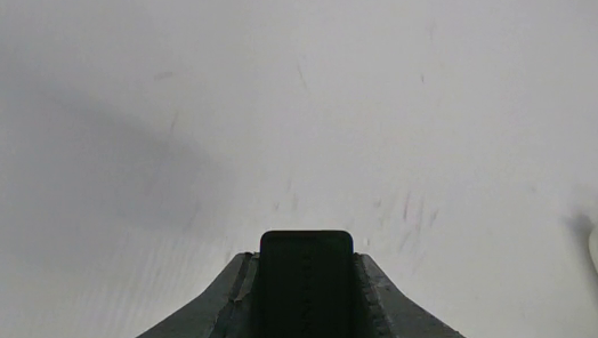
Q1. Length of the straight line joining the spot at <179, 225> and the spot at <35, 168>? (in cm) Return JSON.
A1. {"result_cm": 7.5}

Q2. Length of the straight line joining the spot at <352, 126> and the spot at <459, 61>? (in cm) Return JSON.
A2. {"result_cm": 9.0}

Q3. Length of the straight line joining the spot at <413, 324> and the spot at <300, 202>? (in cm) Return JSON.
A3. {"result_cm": 20.2}

